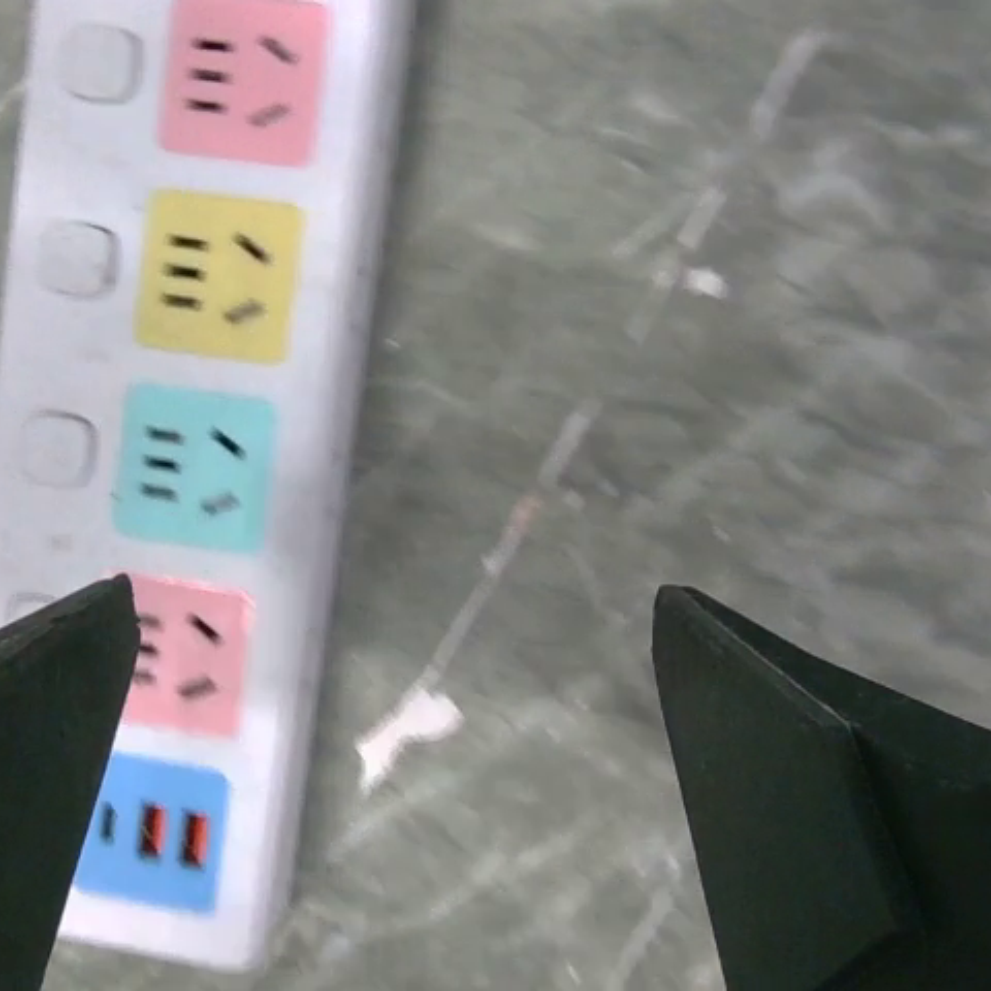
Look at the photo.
For alignment with the white power strip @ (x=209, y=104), the direction of travel is left.
Counting only the direction the gripper points, the white power strip is ahead of the jaw tips by 103 mm.
